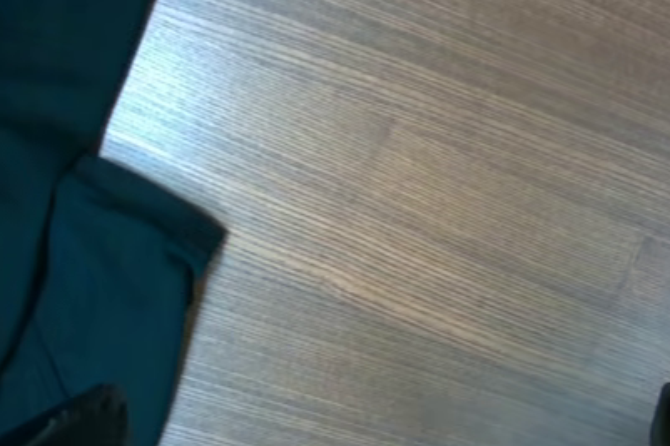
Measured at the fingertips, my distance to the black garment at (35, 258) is 24.1 centimeters.
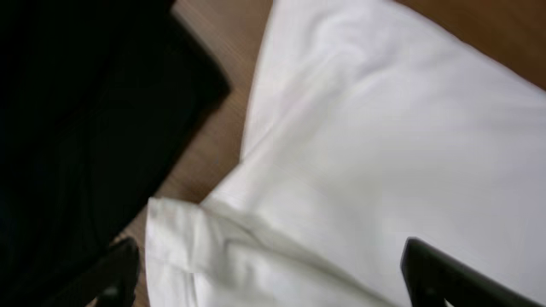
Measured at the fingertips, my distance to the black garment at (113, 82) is 17.2 centimeters.
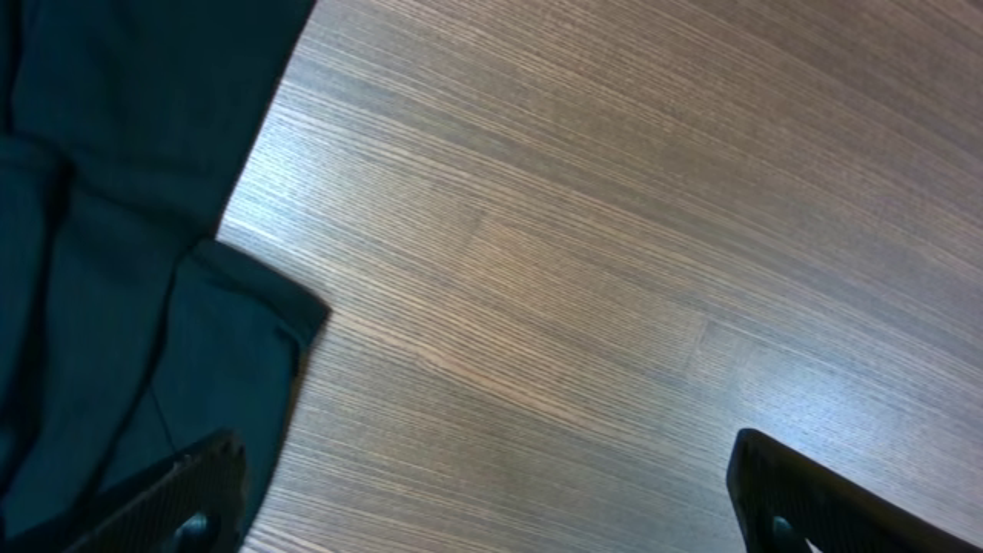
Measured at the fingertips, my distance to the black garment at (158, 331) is 24.4 centimeters.
